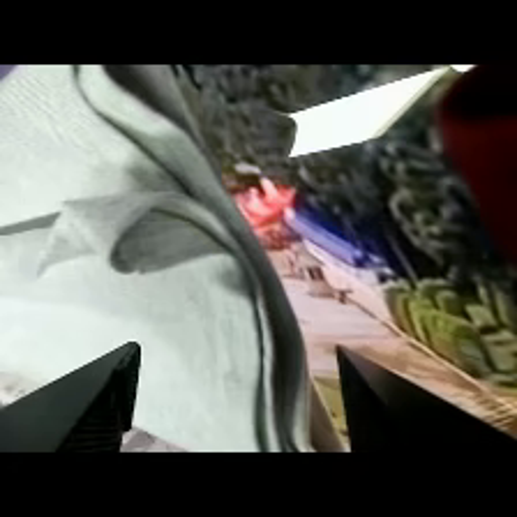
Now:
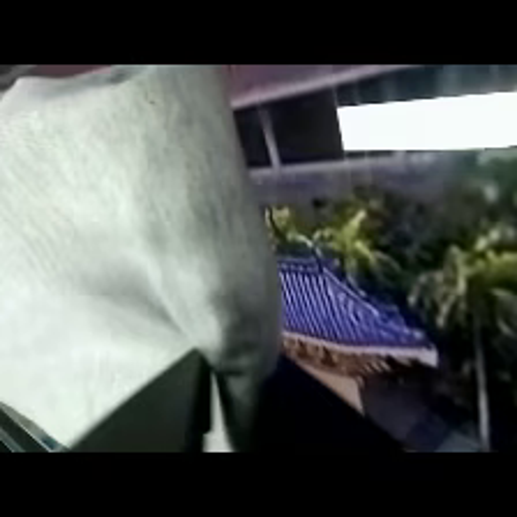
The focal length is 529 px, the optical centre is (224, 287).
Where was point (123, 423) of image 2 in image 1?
on the gripper
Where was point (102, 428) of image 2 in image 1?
on the gripper
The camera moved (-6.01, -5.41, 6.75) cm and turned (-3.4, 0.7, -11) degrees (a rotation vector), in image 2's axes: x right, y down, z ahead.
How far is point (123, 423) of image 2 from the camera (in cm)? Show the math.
Match in image 1: it moves with the camera, so can't triangulate
Depth ≈ 10.8 cm
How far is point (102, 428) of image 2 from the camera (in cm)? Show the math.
Match in image 1: it moves with the camera, so can't triangulate
Depth ≈ 10.7 cm
